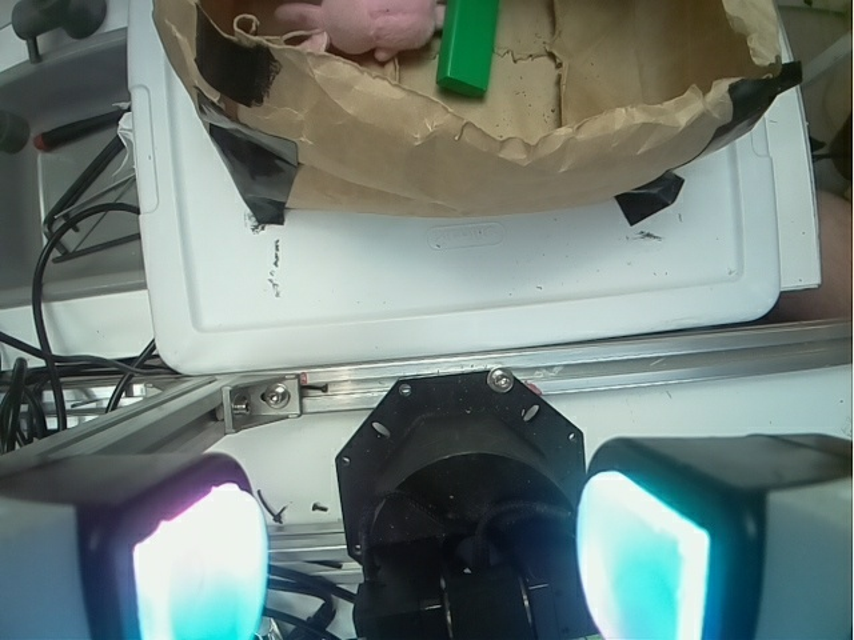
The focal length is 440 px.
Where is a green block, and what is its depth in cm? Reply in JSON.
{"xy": [470, 46], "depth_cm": 24.4}
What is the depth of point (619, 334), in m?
0.259
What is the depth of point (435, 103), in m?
0.136
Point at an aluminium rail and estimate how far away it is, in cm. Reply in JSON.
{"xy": [667, 358], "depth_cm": 26.1}
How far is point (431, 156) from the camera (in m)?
0.149
